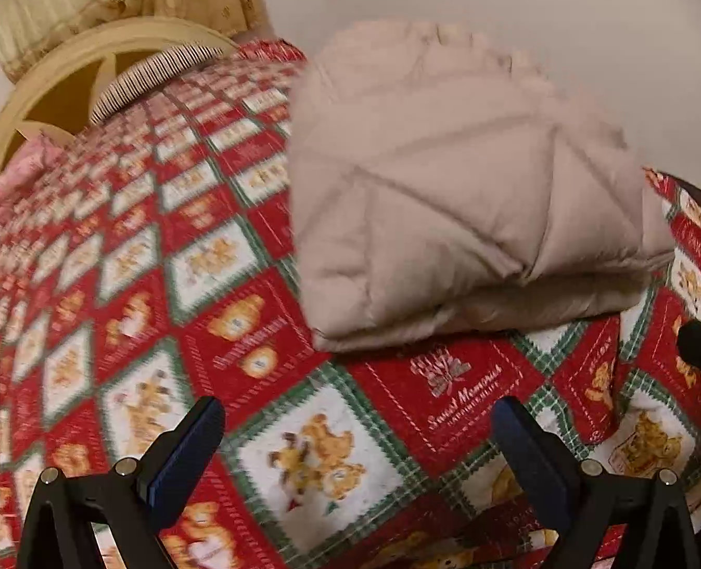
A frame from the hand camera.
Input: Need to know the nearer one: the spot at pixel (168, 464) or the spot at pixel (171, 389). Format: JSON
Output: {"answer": "spot at pixel (168, 464)"}
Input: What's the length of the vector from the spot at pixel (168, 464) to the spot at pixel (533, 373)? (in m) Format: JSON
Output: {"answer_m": 0.182}
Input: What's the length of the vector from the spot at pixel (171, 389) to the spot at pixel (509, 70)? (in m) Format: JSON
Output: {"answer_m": 0.324}
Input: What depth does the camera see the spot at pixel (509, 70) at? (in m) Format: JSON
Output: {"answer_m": 0.170}
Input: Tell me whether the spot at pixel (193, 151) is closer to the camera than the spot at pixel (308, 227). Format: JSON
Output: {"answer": false}
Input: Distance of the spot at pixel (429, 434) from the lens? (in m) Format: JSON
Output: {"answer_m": 0.148}
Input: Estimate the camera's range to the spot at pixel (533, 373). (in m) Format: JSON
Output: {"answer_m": 0.158}
